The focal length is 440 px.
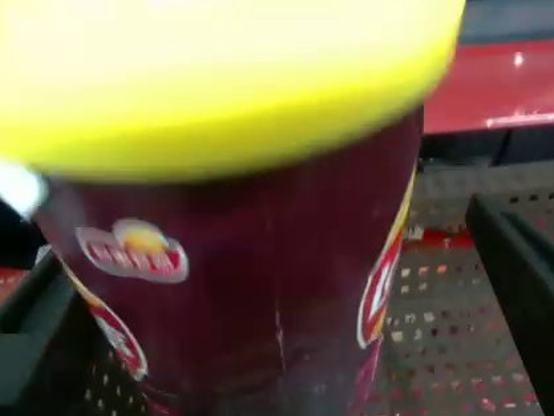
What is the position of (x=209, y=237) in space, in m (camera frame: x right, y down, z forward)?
(-0.009, 0.004, 0.059)

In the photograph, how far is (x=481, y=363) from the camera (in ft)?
0.816

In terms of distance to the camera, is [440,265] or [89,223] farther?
[440,265]

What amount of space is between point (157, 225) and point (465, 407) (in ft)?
0.780

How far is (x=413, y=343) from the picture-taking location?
257 mm

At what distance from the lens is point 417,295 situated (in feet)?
0.892

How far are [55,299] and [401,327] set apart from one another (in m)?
0.224

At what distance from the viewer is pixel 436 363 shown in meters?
0.249

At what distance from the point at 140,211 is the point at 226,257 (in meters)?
0.013

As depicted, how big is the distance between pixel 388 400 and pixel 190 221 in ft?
0.734

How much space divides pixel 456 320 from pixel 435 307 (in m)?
0.014

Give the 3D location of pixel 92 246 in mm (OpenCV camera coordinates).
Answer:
(-27, 6, 62)

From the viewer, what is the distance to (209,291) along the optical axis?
0.066 m

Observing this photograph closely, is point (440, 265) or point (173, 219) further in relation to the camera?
point (440, 265)

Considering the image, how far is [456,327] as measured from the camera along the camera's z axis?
0.261 m

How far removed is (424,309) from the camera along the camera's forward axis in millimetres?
269

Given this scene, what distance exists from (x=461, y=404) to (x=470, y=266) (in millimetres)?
80

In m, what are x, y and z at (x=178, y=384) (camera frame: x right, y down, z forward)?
(-0.020, 0.035, 0.085)

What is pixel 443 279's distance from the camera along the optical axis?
0.883 ft

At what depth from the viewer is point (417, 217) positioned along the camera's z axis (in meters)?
0.250
